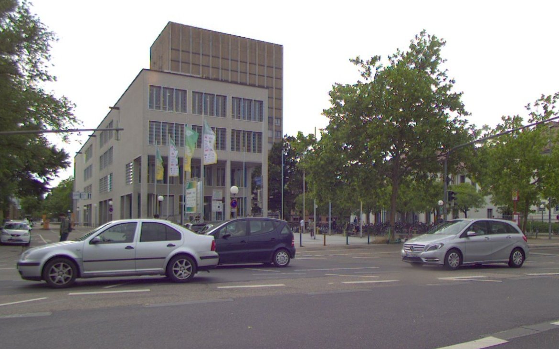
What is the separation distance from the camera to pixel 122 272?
10148 millimetres

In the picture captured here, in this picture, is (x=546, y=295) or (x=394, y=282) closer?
(x=546, y=295)

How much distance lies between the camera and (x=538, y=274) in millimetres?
11733

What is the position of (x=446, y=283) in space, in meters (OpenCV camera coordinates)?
(3.64, 2.29, 10.09)

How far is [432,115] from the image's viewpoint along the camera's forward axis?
27243 millimetres

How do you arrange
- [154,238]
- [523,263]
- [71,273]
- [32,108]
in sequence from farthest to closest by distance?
[32,108] → [523,263] → [154,238] → [71,273]

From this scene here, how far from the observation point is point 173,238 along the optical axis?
35.0ft

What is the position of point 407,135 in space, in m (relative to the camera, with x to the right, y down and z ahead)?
(7.51, -2.19, 27.72)

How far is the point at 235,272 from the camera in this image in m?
12.3

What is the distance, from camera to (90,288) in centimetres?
904

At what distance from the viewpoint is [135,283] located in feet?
32.5

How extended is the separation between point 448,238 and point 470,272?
1985 mm

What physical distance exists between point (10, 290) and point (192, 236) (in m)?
3.75

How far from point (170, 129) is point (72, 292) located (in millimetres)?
52609

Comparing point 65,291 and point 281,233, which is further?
point 281,233

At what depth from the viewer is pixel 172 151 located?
4821cm

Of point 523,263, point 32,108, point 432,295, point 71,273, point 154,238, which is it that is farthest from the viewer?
point 32,108

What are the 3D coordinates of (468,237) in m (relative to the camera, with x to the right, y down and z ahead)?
(5.80, 1.87, 14.27)

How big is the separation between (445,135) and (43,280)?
24.0m

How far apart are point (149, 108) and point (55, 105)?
97.1 feet

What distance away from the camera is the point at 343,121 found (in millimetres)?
28849

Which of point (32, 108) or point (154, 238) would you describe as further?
point (32, 108)

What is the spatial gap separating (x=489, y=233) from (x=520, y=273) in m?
2.72
